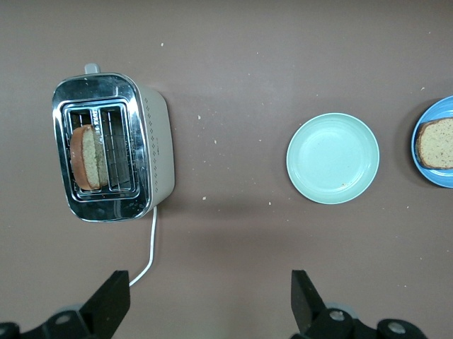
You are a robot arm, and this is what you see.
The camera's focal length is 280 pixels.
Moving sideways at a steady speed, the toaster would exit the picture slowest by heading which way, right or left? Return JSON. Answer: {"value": "right"}
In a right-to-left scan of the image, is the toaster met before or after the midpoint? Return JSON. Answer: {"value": "after"}
